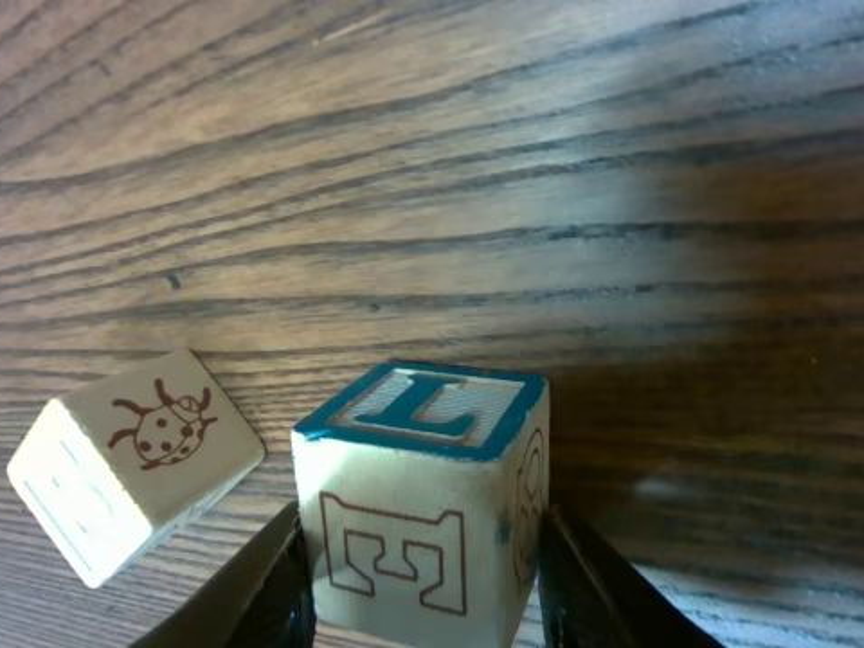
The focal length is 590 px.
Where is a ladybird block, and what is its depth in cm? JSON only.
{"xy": [139, 447], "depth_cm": 10.5}
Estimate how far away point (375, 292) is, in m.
0.104
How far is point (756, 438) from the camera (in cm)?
8.3
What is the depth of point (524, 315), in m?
0.093
